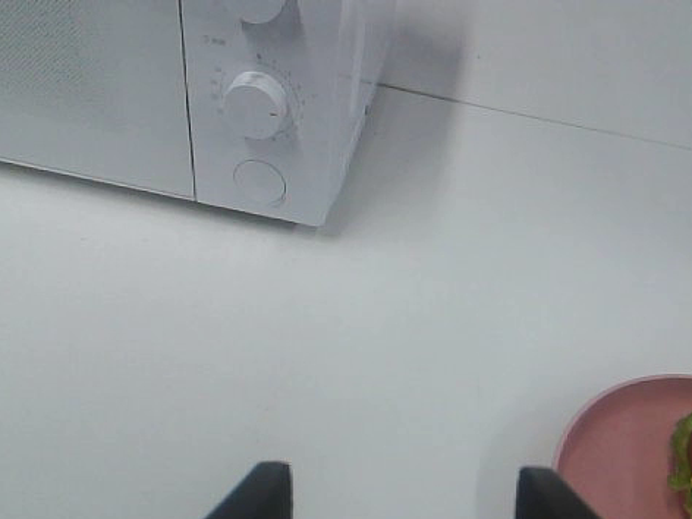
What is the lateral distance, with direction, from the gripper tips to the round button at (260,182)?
Left 93 mm.
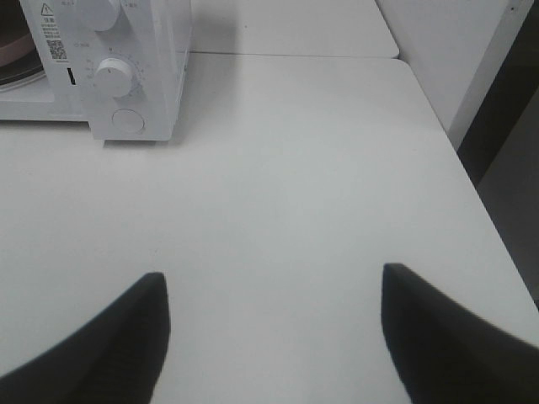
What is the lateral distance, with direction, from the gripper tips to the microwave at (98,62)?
Left 167 mm.
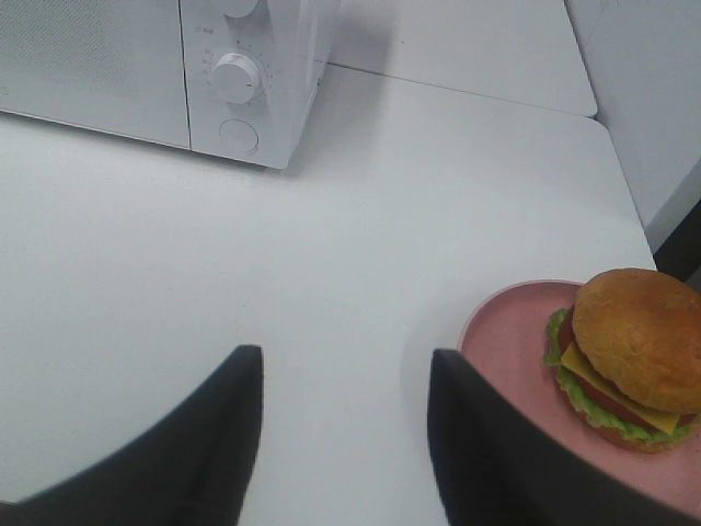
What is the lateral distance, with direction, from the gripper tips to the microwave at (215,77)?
Left 100 mm.
